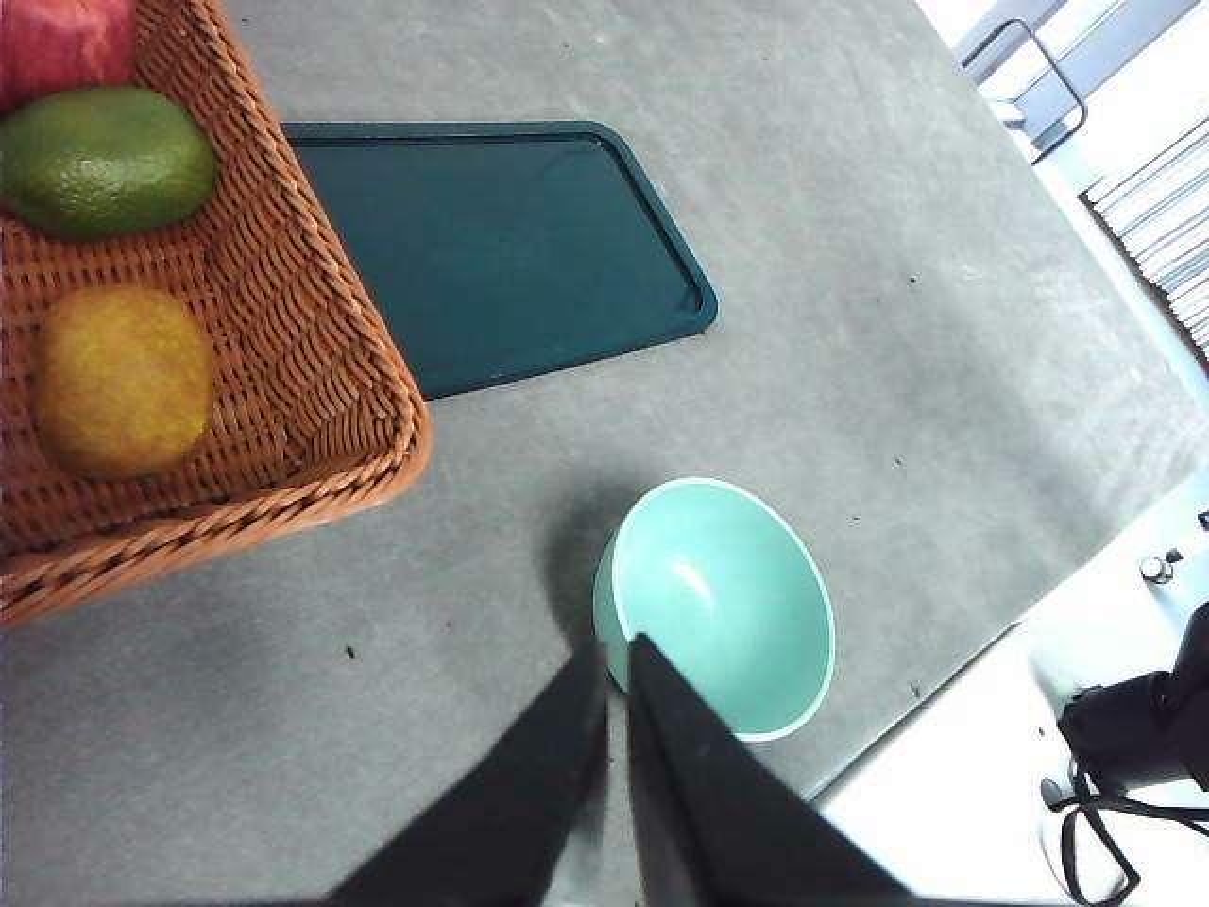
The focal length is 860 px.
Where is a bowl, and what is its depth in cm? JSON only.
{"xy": [703, 571], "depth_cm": 43.7}
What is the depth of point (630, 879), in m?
0.358
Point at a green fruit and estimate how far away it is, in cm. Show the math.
Location: (99, 161)
Edge pixels: (107, 87), (107, 237)
Size in the image = 237 - 87 = 150 px
Actual size: about 5.7 cm
Distance = focal length * actual size / size in the image = 860 * 5.7 / 150 = 32.7 cm
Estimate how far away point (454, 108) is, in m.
0.518
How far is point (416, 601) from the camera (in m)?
0.364
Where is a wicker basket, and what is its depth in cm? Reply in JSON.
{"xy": [322, 433], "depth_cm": 34.8}
